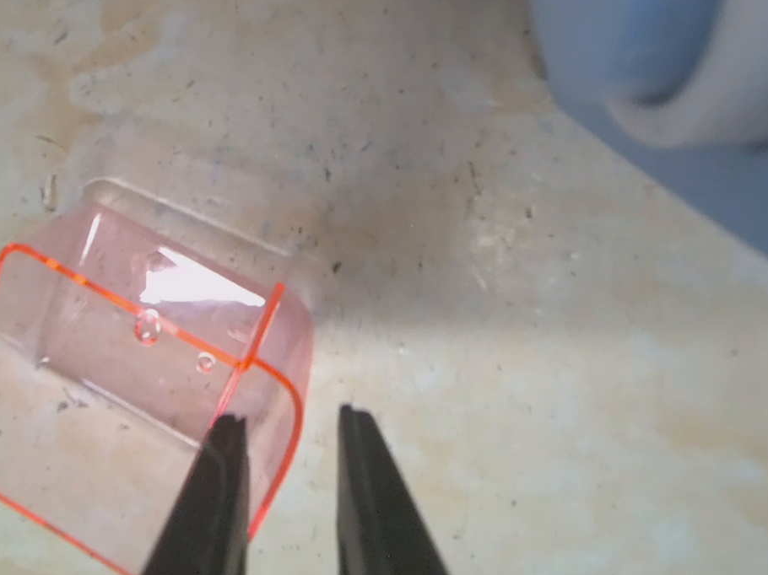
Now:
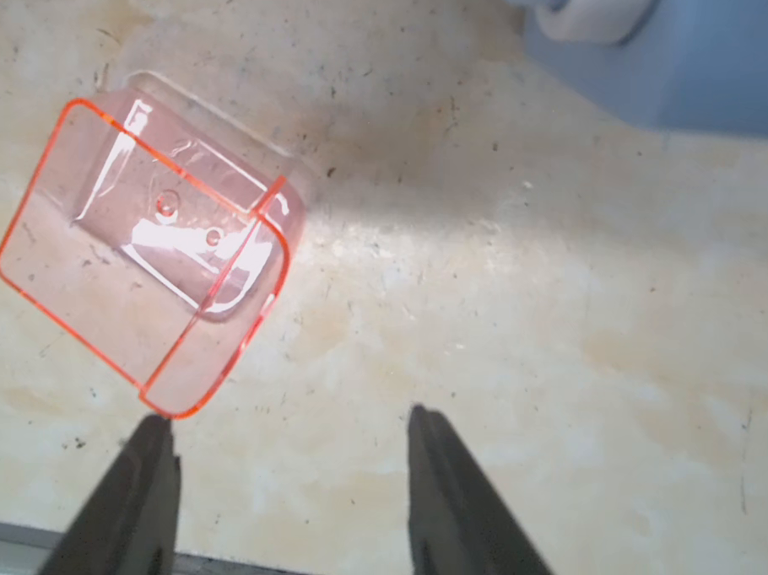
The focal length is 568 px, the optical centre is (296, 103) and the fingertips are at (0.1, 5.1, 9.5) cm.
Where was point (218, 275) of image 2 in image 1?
[218, 402]
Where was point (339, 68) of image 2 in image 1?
[331, 146]
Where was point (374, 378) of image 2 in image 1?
[419, 497]
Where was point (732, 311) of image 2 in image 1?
out of view
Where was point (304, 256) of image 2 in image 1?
[318, 368]
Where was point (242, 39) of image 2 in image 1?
[211, 126]
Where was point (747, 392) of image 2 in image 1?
out of view
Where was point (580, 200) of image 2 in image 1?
[636, 261]
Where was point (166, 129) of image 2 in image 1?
[134, 243]
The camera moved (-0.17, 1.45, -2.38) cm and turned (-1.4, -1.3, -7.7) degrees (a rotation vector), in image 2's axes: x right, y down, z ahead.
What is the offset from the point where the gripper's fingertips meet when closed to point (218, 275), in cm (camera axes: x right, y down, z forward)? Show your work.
Same point in image 1: (218, 402)
Lens distortion: small
With the camera's turn undone = (218, 402) rotated by (1.4, 1.3, 7.7) degrees = (194, 371)
Disparity in y = 371 - 275 = 96 px
Pixels from centre = 371 - 103 = 268 px
Depth = (focal length · move down - pixels from centre · move ahead) / disparity = (568 · 1.45 - 268 · (-2.38)) / 96 = (823.6 - (-637.84)) / 96 = 1461.44 / 96 = 15.2 cm
Right of the camera ≈ -2.1 cm
Down from the camera ≈ 4.3 cm
From the fingertips = (right, down, depth) - fingertips = (-2.1, 4.3, 15.2) - (0.1, 5.1, 9.5) = (-2.2, -0.8, 5.7) cm
Is that point where the fingertips would close? no
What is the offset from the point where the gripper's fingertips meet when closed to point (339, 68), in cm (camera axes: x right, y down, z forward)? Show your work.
Same point in image 1: (331, 146)
Lens distortion: small
With the camera's turn undone = (331, 146) rotated by (1.4, 1.3, 7.7) degrees = (339, 137)
Disparity in y = 137 - 68 = 69 px
Pixels from centre = 137 - 103 = 34 px
Depth = (focal length · move down - pixels from centre · move ahead) / disparity = (568 · 1.45 - 34 · (-2.38)) / 69 = (823.6 - (-80.92)) / 69 = 904.52 / 69 = 13.1 cm
Right of the camera = (x - centre x) · depth / focal length = (339 - 296) · 13.1 / 568 = 1.0 cm
Down from the camera = (y - centre y) · depth / focal length = (68 - 103) · 13.1 / 568 = -0.8 cm
From the fingertips = (right, down, depth) - fingertips = (1.0, -0.8, 13.1) - (0.1, 5.1, 9.5) = (0.9, -5.9, 3.6) cm
Is that point where the fingertips would close? no
